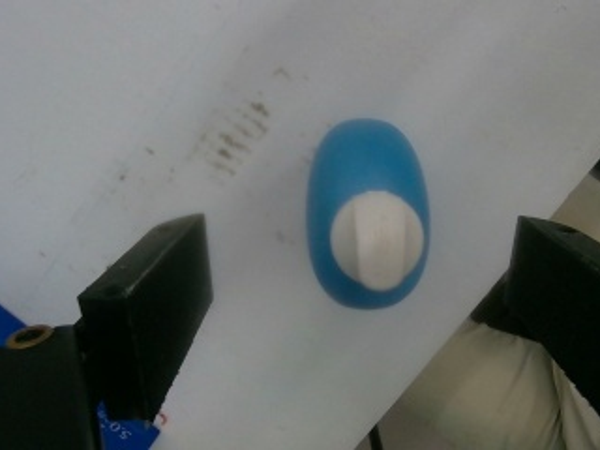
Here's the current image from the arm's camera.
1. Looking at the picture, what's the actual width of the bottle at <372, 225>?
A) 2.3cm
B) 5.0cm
B) 5.0cm
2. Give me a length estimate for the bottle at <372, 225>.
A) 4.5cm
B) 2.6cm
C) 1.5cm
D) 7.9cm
D) 7.9cm
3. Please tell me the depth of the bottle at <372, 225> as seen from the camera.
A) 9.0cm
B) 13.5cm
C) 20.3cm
B) 13.5cm
